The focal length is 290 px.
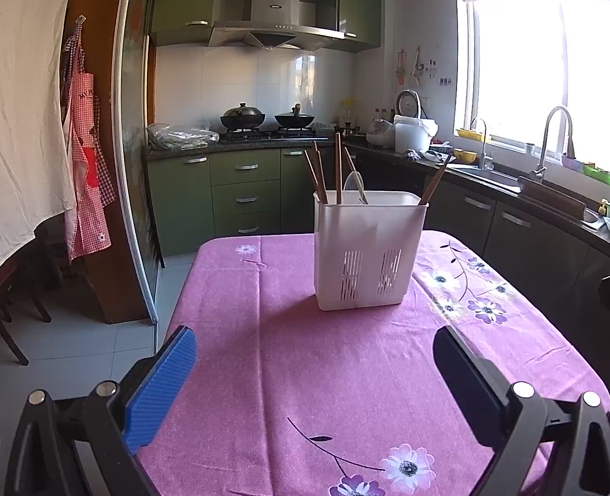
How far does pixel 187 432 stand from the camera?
21.6 cm

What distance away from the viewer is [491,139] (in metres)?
1.407

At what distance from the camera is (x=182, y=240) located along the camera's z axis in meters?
1.813

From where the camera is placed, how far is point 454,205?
1064 millimetres

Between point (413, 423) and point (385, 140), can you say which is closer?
point (413, 423)

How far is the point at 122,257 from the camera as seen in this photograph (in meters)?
1.129

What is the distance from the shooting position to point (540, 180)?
0.956 meters

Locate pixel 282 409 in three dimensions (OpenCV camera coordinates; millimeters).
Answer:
(-23, 160, 252)

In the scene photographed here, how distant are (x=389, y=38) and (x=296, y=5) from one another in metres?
0.782

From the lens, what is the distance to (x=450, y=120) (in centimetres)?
155.1

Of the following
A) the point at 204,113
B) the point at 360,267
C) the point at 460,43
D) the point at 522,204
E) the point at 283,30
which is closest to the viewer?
the point at 360,267

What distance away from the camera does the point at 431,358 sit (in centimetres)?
30.8

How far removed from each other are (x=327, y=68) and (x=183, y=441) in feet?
8.683

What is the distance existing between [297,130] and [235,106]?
0.535 m

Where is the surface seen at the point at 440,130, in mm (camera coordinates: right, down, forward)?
(903, -788, 1651)

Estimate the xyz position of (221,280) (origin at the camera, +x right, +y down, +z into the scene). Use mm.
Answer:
(-138, 54, 459)

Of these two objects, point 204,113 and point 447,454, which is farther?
point 204,113

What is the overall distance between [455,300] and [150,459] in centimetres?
46.5

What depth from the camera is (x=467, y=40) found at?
1.279 m

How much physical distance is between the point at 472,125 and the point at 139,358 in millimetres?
2304

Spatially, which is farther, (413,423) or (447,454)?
(413,423)

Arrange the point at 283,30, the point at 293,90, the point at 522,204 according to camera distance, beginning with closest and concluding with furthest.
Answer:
the point at 522,204, the point at 283,30, the point at 293,90

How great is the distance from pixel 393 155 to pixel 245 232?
1.109m
